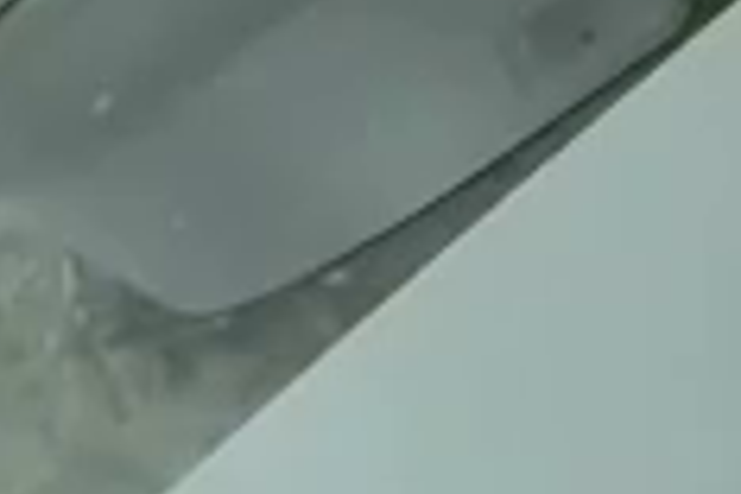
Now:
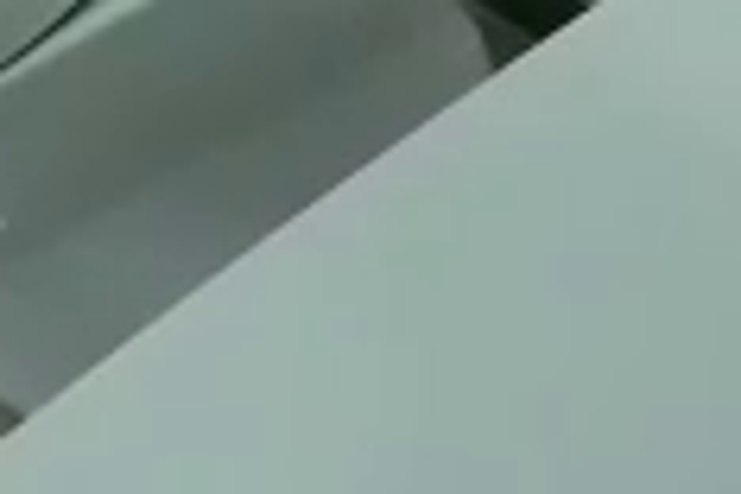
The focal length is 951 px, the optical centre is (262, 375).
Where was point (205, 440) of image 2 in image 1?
out of view
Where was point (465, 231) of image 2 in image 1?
out of view
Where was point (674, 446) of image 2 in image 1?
out of view
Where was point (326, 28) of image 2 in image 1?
out of view
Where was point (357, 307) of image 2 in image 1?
[624, 347]
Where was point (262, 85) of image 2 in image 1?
out of view
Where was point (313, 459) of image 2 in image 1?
out of view
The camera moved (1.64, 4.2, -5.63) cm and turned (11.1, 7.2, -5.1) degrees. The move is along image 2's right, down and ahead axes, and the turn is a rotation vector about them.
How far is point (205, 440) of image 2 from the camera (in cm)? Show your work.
Same point in image 1: out of view, so can't triangulate
Depth ~ 19.8 cm
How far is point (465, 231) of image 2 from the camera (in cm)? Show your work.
Same point in image 1: out of view, so can't triangulate
Depth ~ 19.9 cm
